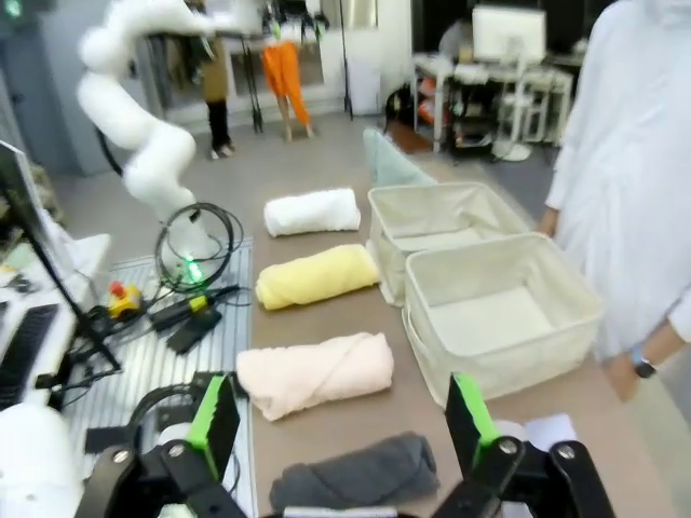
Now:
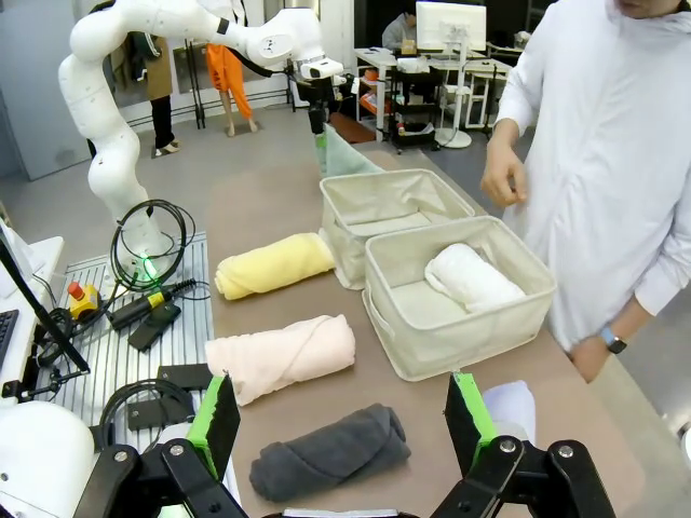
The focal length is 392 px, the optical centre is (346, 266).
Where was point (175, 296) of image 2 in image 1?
[218, 301]
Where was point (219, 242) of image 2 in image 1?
[263, 249]
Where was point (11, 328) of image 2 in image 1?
[49, 321]
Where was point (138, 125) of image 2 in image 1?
[195, 127]
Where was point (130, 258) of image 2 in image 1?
[174, 260]
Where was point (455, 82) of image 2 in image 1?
[513, 94]
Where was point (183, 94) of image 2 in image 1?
[240, 98]
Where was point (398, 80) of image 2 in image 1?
[456, 90]
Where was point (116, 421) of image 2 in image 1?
[145, 423]
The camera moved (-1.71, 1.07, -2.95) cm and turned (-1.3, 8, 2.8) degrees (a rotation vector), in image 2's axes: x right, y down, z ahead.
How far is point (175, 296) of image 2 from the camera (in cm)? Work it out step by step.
In image 1: (218, 301)
Lens distortion: too large to triangulate
Estimated depth ≈ 96.0 cm
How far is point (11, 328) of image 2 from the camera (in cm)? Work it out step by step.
In image 1: (49, 321)
Lens distortion: too large to triangulate
Estimated depth ≈ 75.4 cm
